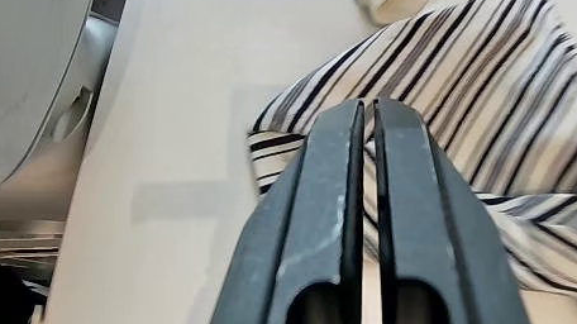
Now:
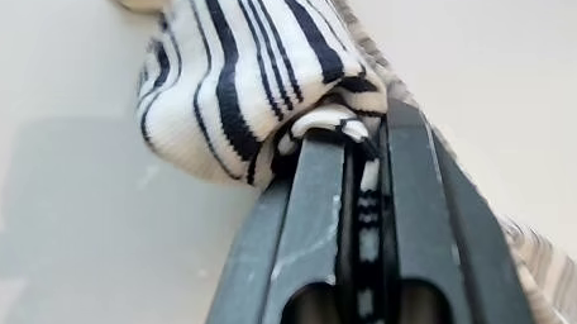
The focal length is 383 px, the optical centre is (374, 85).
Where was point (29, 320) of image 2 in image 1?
hidden
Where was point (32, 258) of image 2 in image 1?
hidden
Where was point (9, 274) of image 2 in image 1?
hidden
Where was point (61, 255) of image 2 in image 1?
hidden
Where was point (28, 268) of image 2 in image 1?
hidden
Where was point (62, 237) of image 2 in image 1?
hidden
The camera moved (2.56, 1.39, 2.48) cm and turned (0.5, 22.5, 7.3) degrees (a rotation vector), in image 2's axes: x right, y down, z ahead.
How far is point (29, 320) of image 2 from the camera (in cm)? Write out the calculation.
In image 1: hidden, so can't triangulate
Estimated depth ~ 12.5 cm
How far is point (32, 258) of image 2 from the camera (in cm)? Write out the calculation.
In image 1: hidden, so can't triangulate
Estimated depth ~ 13.3 cm
